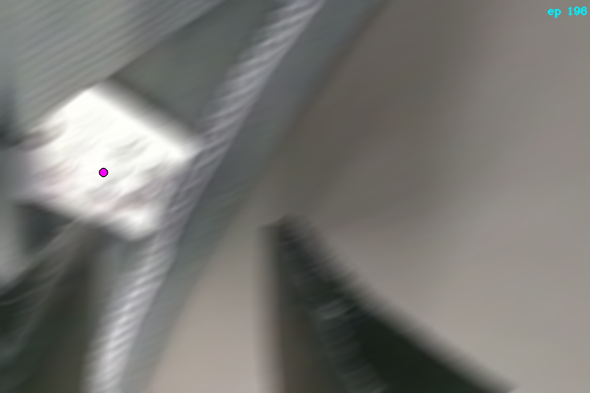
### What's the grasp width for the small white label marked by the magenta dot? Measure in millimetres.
The estimated width of the small white label marked by the magenta dot is 24 mm.

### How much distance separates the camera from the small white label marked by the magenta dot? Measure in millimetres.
The depth of the small white label marked by the magenta dot is 152 mm.

